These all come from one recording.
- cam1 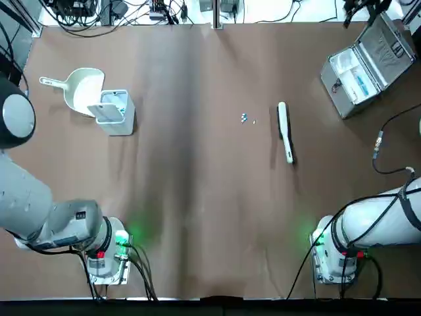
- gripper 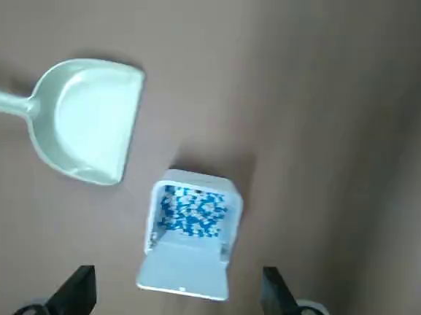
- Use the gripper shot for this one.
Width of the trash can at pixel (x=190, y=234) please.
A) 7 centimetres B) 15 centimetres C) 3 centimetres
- B
